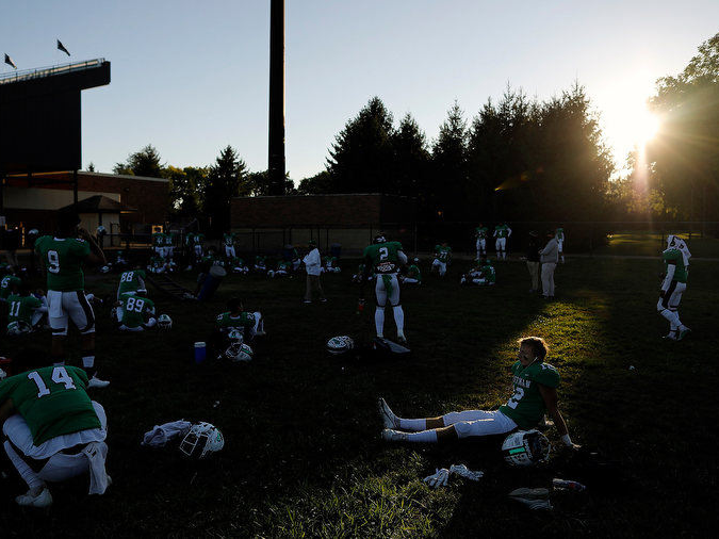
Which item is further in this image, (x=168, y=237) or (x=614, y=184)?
(x=614, y=184)

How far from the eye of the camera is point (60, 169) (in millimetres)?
36902

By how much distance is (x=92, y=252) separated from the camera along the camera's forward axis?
7.25 meters

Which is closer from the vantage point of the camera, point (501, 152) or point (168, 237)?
point (168, 237)

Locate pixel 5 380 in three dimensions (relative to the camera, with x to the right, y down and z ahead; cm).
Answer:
(-314, 99, 404)

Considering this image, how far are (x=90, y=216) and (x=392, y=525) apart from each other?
5284 centimetres

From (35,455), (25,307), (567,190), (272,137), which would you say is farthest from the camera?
(272,137)

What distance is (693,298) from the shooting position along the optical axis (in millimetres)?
16193

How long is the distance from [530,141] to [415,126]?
765 inches

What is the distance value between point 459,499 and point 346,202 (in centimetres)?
3656

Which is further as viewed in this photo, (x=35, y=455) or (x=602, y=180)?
(x=602, y=180)

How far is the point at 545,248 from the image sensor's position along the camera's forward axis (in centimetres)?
1571

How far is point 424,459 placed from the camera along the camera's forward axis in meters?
5.07

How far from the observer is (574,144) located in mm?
36683

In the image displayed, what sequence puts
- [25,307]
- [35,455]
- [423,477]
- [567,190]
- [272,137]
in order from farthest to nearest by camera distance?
[272,137] → [567,190] → [25,307] → [423,477] → [35,455]

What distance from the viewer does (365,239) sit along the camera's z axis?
38.3 meters

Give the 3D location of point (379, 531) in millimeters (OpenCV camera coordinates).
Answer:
(168, 2182, 3864)

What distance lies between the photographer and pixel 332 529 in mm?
3870

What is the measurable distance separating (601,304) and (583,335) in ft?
16.7

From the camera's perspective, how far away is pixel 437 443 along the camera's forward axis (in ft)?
17.6

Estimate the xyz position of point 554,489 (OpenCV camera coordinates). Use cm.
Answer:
(185, 209, 444)

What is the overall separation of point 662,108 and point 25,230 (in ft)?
200

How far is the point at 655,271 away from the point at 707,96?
2416cm
